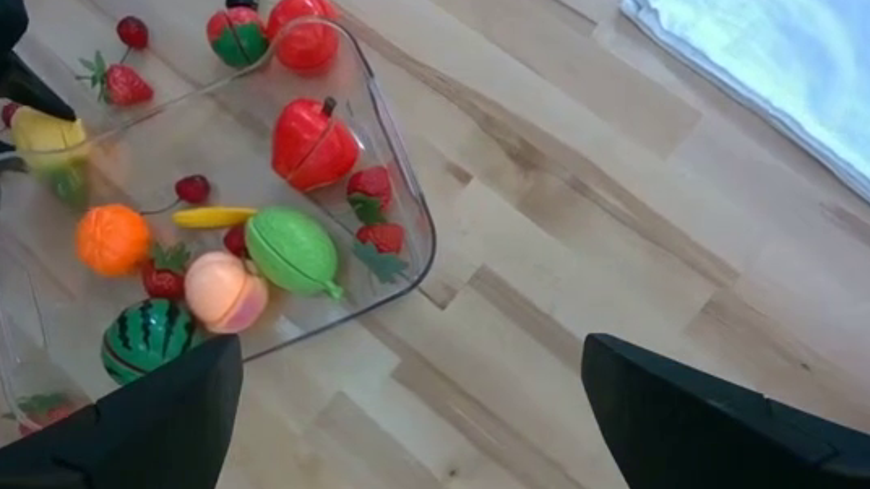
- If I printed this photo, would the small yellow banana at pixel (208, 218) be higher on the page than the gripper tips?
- Yes.
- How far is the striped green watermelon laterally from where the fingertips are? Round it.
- Left 0.15 meters.
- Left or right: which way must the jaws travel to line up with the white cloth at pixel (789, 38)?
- Right.
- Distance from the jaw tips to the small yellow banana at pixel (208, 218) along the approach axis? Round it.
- Around 0.27 meters.
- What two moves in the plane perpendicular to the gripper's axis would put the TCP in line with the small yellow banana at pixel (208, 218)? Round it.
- Left 0.13 meters and down 0.04 meters.
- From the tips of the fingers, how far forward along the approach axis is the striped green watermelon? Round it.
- Around 0.20 meters.
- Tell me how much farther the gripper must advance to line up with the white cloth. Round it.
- Around 0.29 meters.
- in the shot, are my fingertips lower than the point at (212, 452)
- No.
